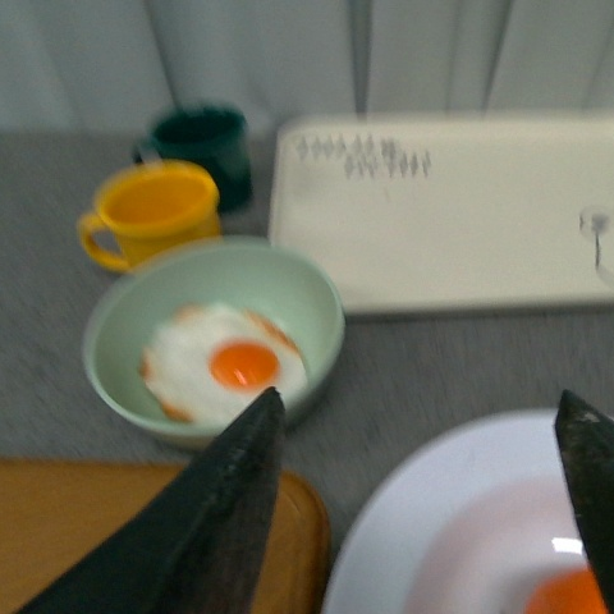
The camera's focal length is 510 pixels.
Tool tip moves 0.1 m along its heading. Still short of the plate at (470, 513) afterwards? Return a boolean.
false
Is the yellow mug at (156, 211) at a distance of less than 0.7 m from the tips of the gripper fingers? Return a boolean.
true
Looking through the gripper camera, what's the vertical distance between the gripper's aim line and the plate at (470, 513)? [m]
down by 0.135 m
Compute the lateral displacement of the plate at (470, 513) from the center of the fingertips. [m]
right by 0.039 m
To center the gripper on the green bowl at (317, 301), go left or right?
left
